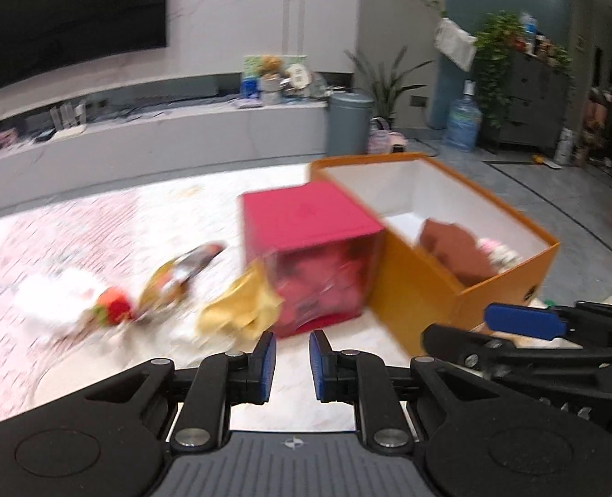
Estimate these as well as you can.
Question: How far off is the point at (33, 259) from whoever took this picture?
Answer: about 40.8cm

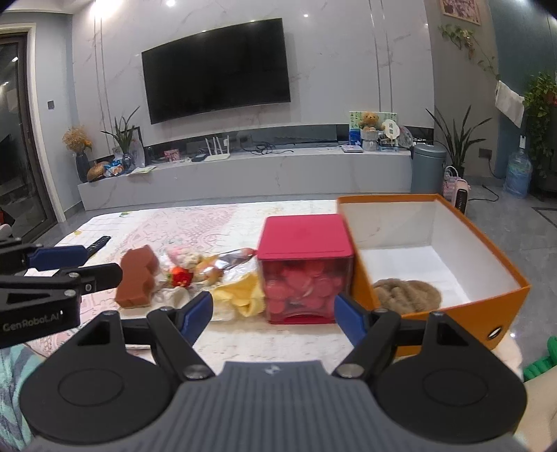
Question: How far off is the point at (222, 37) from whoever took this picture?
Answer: about 147.2cm

